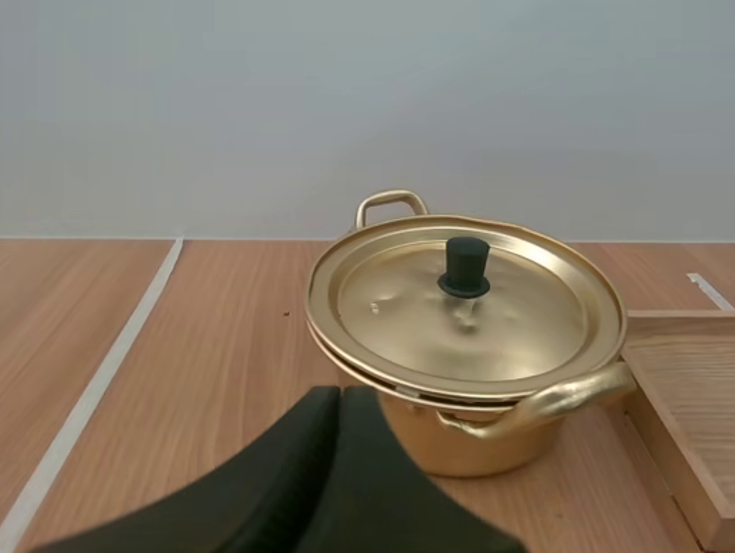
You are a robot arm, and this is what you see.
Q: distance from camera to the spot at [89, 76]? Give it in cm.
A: Around 42.2 centimeters.
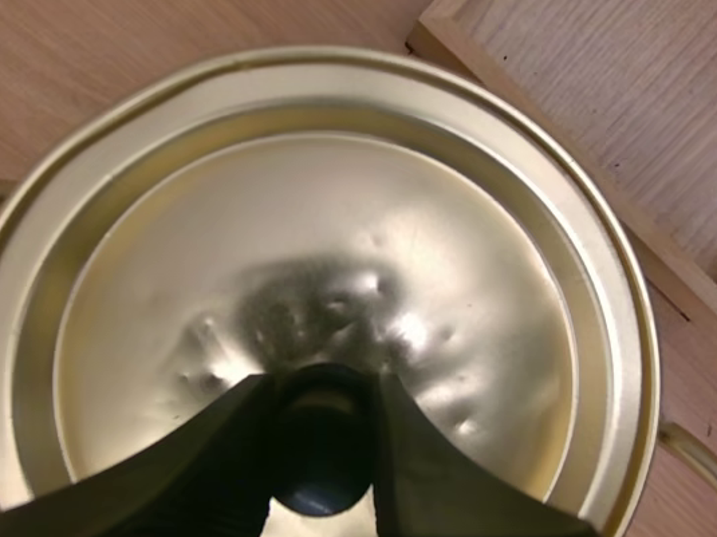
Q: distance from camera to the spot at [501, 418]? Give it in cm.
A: Around 13.3 centimeters.
